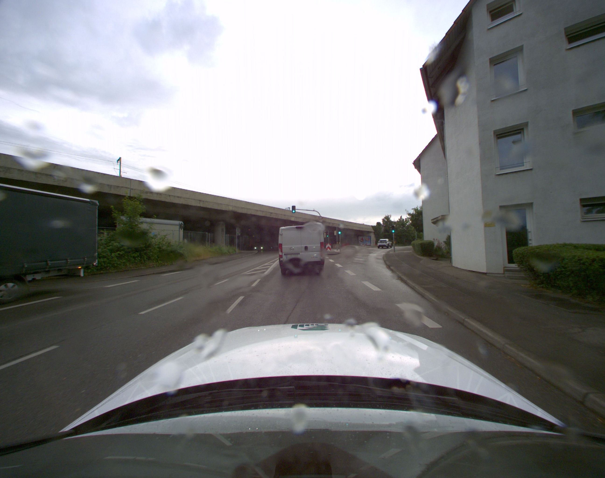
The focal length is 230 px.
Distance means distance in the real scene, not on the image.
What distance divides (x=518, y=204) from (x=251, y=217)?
32.1 m

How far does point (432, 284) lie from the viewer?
6852mm

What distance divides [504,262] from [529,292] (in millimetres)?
3137

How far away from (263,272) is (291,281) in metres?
3.09

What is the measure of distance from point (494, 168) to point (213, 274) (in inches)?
499

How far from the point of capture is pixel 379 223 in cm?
7009

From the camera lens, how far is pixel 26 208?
664 cm

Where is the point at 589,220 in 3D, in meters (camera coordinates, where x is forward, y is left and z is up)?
(6.81, -8.50, 0.52)

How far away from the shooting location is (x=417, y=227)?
29.5 meters

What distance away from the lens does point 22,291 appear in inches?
261

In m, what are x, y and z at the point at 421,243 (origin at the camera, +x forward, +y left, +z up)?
(16.90, -8.54, -0.42)

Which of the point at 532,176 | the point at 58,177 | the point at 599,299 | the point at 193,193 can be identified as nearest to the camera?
the point at 599,299

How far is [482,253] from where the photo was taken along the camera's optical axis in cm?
845

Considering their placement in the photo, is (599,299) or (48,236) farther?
(48,236)

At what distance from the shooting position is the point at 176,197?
2566 cm

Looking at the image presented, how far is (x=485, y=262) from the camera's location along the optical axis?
824 cm

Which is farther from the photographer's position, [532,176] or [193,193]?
[193,193]

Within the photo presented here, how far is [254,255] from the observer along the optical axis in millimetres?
25813

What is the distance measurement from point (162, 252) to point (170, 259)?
777 millimetres

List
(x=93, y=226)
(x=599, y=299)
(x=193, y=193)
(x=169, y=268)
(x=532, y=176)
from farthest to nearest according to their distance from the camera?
(x=193, y=193), (x=169, y=268), (x=93, y=226), (x=532, y=176), (x=599, y=299)

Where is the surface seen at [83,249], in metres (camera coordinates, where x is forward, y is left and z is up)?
(8.35, 8.23, -0.44)

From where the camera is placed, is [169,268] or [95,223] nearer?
[95,223]

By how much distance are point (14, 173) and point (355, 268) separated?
25.7m
